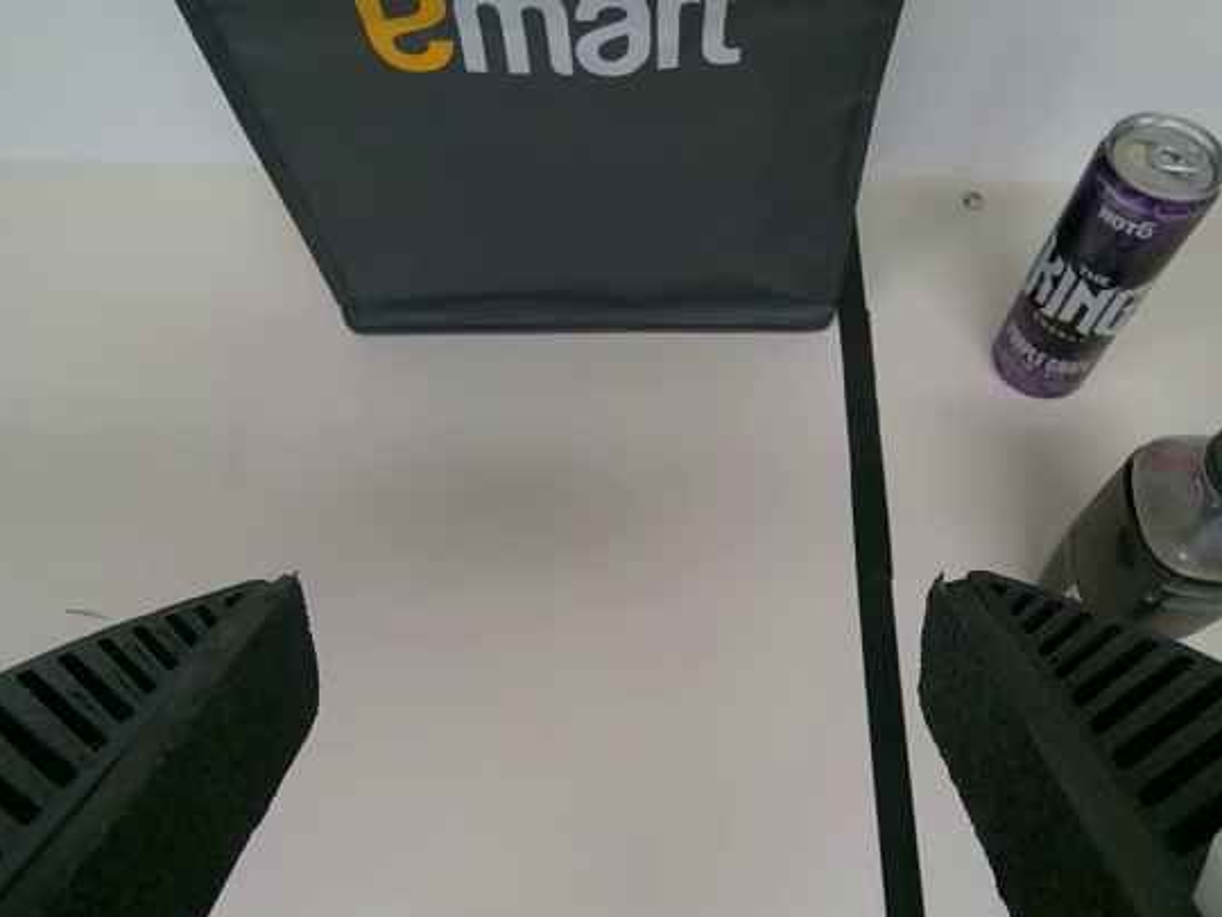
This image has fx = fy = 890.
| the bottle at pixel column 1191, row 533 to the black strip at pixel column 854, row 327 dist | 25.4 cm |
